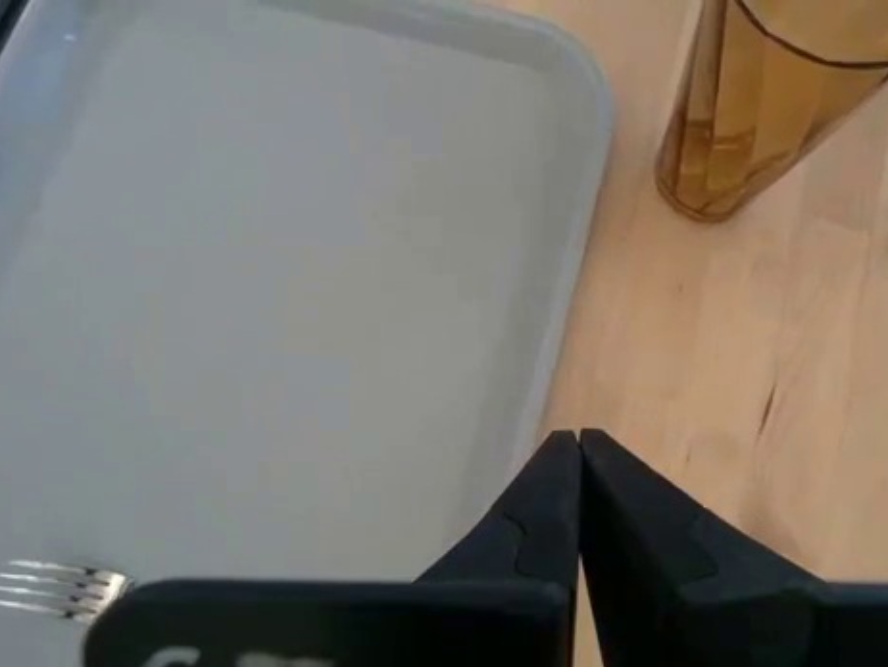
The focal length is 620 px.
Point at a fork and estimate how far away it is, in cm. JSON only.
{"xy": [60, 589], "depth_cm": 31.2}
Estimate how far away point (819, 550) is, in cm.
33.2
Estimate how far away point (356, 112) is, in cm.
38.3
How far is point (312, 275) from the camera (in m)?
0.36
